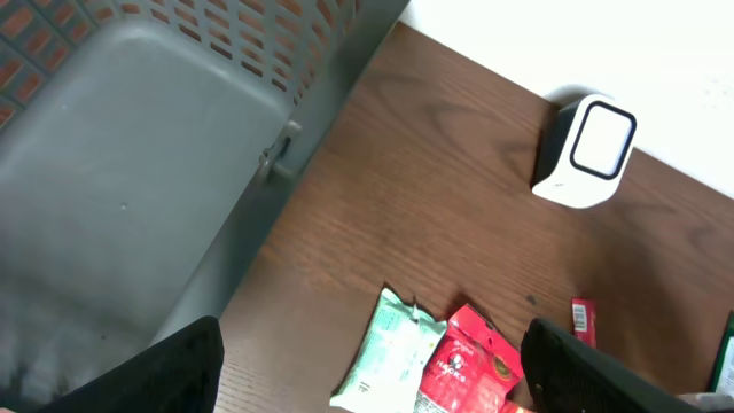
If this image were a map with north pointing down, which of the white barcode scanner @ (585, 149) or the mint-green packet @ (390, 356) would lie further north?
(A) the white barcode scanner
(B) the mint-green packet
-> B
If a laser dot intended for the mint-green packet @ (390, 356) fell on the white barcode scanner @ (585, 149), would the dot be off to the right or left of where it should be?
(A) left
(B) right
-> B
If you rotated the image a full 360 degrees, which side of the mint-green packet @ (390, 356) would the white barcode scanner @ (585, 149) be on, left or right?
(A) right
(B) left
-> A
